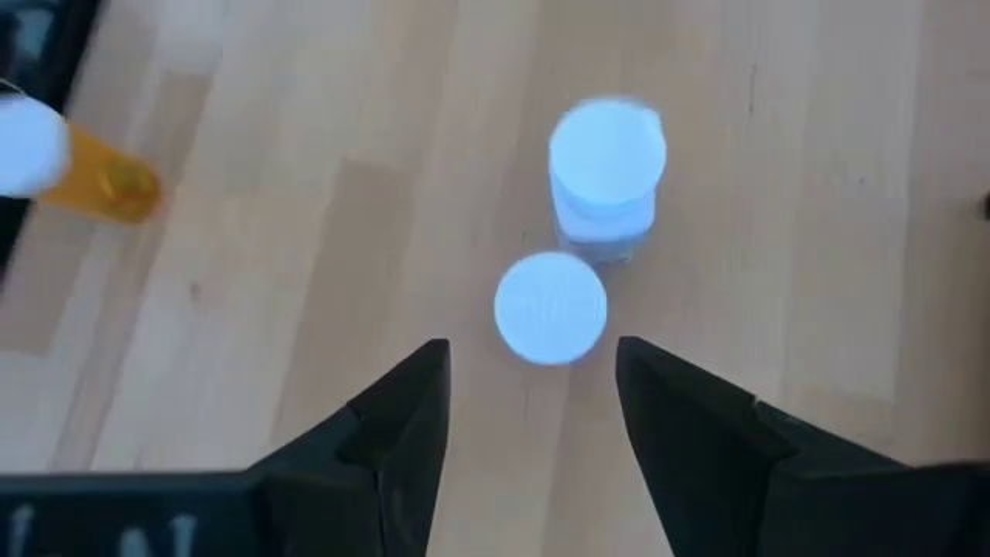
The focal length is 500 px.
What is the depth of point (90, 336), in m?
0.271
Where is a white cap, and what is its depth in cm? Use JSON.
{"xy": [551, 302], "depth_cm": 16.7}
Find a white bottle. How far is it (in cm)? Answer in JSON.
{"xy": [607, 140], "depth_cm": 16.9}
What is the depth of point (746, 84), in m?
0.251
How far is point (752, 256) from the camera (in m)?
0.233
